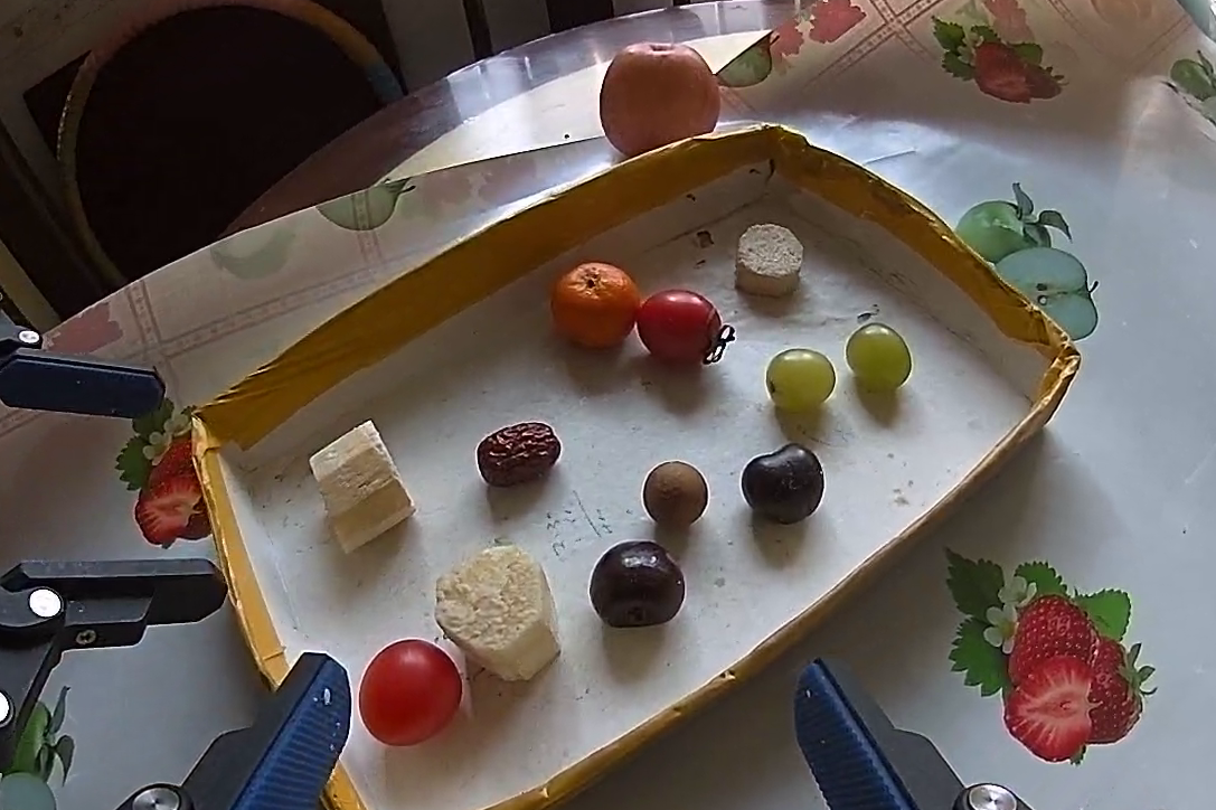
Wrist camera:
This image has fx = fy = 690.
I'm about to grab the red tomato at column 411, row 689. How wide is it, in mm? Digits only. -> 28
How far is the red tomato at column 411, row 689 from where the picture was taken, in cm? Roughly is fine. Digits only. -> 19
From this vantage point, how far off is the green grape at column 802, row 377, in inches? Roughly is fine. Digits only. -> 9
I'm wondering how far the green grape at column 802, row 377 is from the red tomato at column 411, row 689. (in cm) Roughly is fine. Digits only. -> 17
